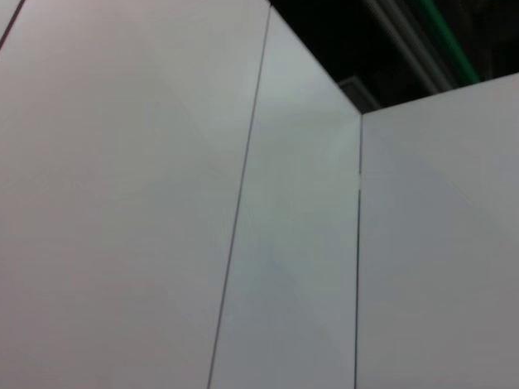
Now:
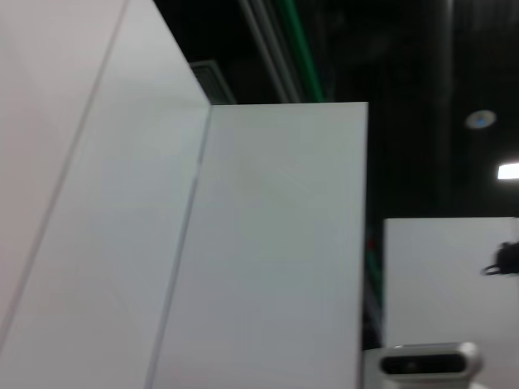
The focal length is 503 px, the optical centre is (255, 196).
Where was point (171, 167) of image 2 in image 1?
[333, 182]
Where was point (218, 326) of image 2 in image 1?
[412, 335]
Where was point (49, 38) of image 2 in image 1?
[205, 84]
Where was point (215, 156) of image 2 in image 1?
[375, 164]
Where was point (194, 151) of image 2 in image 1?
[352, 162]
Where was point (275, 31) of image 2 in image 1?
[413, 29]
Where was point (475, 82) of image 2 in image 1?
out of view
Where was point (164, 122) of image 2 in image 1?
[318, 139]
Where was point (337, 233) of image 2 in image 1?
out of view
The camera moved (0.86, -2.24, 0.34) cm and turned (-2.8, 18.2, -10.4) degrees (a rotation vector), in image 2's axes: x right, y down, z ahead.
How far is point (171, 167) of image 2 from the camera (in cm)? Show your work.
Same point in image 1: (333, 182)
Lens distortion: small
Corrected for the turn = (333, 182) rotated by (2.8, -18.2, 10.4) degrees = (176, 157)
Parallax in y = 157 - 167 = -10 px
Pixels from centre = 157 - 196 = -39 px
Depth = (focal length * move down - pixels from centre * move ahead) / parallax = (503 * (-2.24) - (-39) * 0.34) / (-10) = (-1126.72 - (-13.26)) / (-10) = -1113.46 / (-10) = 111.3 cm
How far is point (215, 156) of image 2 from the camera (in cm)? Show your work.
Same point in image 1: (375, 164)
Lens distortion: small
Corrected for the turn = (375, 164) rotated by (2.8, -18.2, 10.4) degrees = (220, 148)
Parallax in y = 148 - 156 = -8 px, too small to triangulate
Depth: about 127.1 cm
